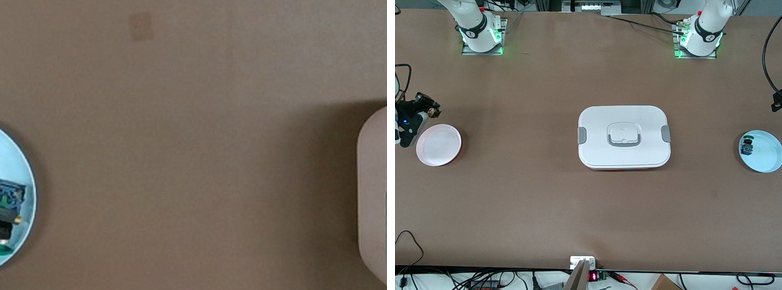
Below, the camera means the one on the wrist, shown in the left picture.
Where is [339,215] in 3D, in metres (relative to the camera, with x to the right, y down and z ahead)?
(0.161, 0.079, 0.600)

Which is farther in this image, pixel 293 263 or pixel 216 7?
pixel 293 263

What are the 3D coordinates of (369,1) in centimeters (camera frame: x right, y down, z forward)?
(18.4, -15.2, 58.3)

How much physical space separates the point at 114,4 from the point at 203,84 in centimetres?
12.8

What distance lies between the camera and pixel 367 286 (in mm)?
612

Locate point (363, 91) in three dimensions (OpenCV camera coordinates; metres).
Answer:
(0.182, -0.057, 0.591)

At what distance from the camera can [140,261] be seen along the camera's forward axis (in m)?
0.575

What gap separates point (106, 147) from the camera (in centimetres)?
56.0

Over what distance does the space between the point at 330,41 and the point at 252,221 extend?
0.698ft

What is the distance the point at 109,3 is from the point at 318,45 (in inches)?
9.03

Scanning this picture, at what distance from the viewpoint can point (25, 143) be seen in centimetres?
54.8

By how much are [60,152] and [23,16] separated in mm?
152

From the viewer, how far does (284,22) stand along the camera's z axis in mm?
573

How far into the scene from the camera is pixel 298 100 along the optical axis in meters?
0.583

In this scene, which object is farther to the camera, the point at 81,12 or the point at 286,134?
the point at 286,134

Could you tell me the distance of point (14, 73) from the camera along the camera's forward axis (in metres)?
0.540

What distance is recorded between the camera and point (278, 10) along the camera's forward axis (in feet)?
1.875

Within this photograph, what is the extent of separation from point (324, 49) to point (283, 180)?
5.83 inches

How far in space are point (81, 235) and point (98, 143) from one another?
0.105 meters

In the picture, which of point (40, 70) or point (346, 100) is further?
point (346, 100)

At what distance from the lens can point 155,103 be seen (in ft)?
1.846
